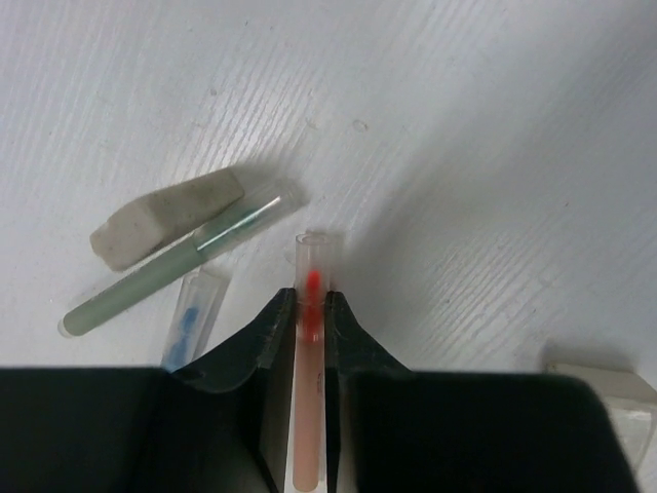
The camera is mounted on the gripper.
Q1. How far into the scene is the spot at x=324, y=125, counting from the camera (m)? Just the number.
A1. 0.130

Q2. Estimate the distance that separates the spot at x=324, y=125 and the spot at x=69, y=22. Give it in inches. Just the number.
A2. 3.7

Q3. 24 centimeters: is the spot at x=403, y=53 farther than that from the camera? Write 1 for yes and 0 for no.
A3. 0

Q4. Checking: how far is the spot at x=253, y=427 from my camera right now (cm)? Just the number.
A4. 6.3

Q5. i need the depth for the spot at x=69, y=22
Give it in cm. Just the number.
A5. 13.4

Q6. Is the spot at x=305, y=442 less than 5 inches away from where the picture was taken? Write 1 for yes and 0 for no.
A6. 0

